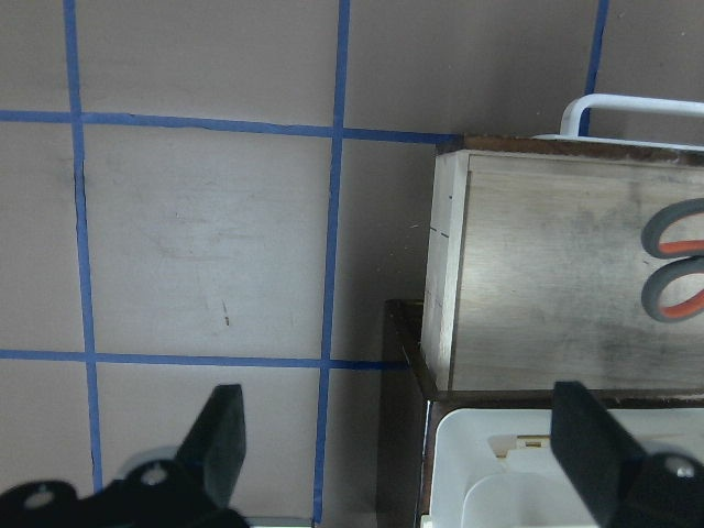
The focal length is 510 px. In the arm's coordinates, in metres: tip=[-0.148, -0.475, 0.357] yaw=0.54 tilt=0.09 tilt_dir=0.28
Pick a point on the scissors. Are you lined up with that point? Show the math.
Scissors: at (678, 211)
Going straight down, the gripper lands at: (350, 220)
Offset right in the picture ~ 0.249 m
Offset up in the picture ~ 0.019 m
Picture right, in the arm's axes = (cos(yaw), sin(yaw)) = (cos(0.54), sin(0.54)) = (0.858, 0.514)
Picture up, in the arm's axes = (-sin(yaw), cos(yaw)) = (-0.514, 0.858)
Move = offset right * picture right + offset up * picture up = 0.249 * (0.858, 0.514) + 0.019 * (-0.514, 0.858) = (0.204, 0.144) m
New position = tip + move = (-0.148, -0.475) + (0.204, 0.144) = (0.056, -0.331) m
Length of the move = sqrt(0.204**2 + 0.144**2) = 0.250 m
Lined up (within 0.02 m)? 0.250 >= 0.02, so no
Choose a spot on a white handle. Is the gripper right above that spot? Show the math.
White handle: at (570, 129)
Going straight down, the gripper lands at: (350, 220)
Offset right in the picture ~ 0.144 m
Offset up in the picture ~ 0.080 m
Picture right, in the arm's axes = (cos(yaw), sin(yaw)) = (cos(0.54), sin(0.54)) = (0.858, 0.514)
Picture up, in the arm's axes = (-sin(yaw), cos(yaw)) = (-0.514, 0.858)
Move = offset right * picture right + offset up * picture up = 0.144 * (0.858, 0.514) + 0.080 * (-0.514, 0.858) = (0.082, 0.143) m
New position = tip + move = (-0.148, -0.475) + (0.082, 0.143) = (-0.066, -0.332) m
Length of the move = sqrt(0.082**2 + 0.143**2) = 0.165 m
Lined up (within 0.02 m)? 0.165 >= 0.02, so no
